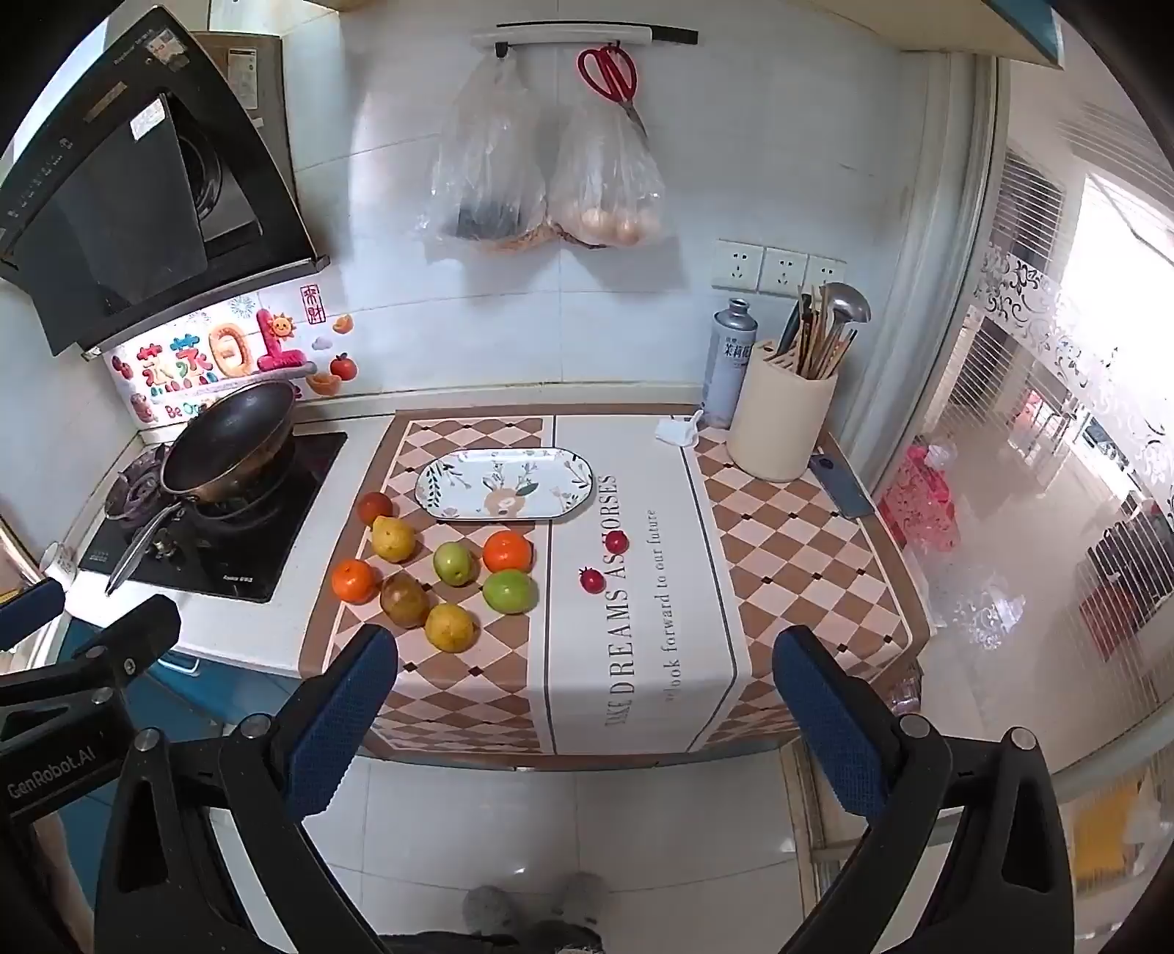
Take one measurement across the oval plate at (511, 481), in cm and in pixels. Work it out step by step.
Actual span ≈ 27.8 cm
Edge pixels: (416, 486), (593, 483)
Span in pixels = sqrt((593 - 416)^2 + (486 - 483)^2) = 177 px
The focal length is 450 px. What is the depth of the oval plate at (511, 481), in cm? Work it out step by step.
Distance = focal length * actual span / span in pixels = 450 * 27.8 / 177 = 70.7 cm
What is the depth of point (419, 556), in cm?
61.1
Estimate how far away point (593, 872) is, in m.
0.857
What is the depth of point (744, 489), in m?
0.707
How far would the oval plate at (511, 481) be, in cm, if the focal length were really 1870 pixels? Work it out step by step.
Distance = focal length * actual span / span in pixels = 1870 * 27.8 / 177 = 293.7 cm
